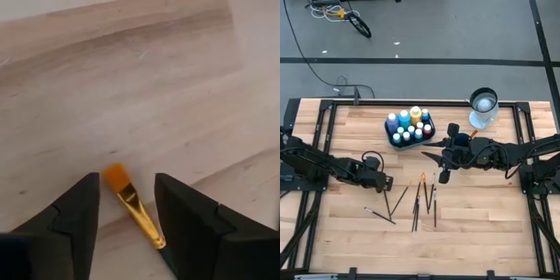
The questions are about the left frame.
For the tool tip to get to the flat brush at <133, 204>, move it 0.2 cm right, 0.8 cm down and 0.3 cm back.
